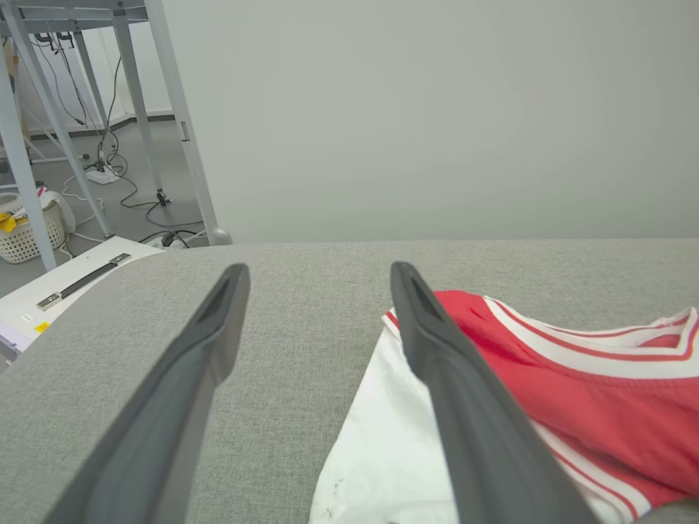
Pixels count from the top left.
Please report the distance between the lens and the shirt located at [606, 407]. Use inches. About 7.5in
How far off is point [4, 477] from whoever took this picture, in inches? About 7.0in
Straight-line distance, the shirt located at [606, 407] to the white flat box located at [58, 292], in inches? About 30.3in
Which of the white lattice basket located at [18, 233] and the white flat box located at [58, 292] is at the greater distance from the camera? The white lattice basket
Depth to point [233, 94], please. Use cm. About 51.7cm
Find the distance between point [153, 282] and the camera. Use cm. About 33.4cm
